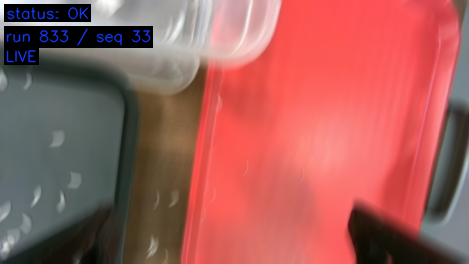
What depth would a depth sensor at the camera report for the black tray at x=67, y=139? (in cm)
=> Its depth is about 15.6 centimetres.
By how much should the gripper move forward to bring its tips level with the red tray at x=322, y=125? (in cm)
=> That'd be 14.3 centimetres.
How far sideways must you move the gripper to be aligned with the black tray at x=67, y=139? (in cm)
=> About 11.0 centimetres left, I think.
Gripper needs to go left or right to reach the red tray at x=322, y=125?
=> Looks like right.
